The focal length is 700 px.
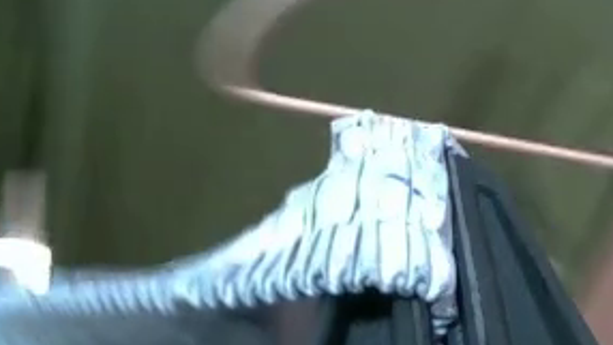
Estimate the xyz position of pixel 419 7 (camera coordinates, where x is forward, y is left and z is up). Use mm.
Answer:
(621, -102, 147)

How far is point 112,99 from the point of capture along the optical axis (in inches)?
26.89

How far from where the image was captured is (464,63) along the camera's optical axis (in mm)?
611

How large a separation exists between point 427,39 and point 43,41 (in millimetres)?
349

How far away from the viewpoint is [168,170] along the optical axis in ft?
2.38

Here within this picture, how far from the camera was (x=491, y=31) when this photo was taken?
591mm

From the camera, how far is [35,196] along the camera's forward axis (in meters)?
0.73

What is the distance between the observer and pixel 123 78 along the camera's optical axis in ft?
2.23

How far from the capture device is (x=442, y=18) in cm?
61.3

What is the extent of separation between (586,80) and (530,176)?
9.5 centimetres

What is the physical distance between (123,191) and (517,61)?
41.5 cm

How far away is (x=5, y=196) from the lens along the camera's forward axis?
2.372 feet

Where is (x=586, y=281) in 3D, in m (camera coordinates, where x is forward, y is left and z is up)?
(0.598, -0.252, -0.099)

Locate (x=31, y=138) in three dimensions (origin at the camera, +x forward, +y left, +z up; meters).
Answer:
(0.706, 0.266, 0.032)

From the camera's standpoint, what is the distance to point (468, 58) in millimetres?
608
